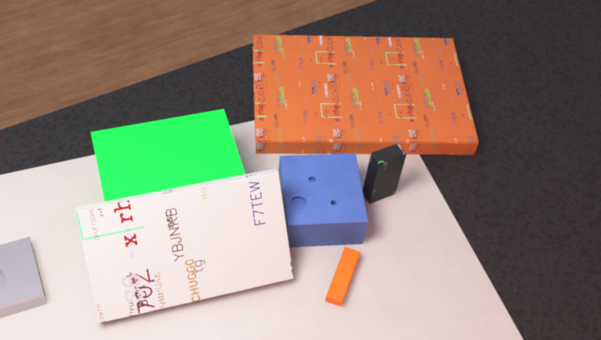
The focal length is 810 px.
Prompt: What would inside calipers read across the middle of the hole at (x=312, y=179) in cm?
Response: 0.7

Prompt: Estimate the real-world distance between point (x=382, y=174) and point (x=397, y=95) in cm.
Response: 13.6

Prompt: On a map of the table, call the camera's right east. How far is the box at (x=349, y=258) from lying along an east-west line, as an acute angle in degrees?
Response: 71

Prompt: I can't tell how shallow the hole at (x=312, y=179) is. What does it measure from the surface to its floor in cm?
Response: 0.4

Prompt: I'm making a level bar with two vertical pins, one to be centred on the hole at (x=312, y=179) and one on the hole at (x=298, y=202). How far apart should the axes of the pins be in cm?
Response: 3.1

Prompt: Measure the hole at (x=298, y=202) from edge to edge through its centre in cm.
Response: 1.5

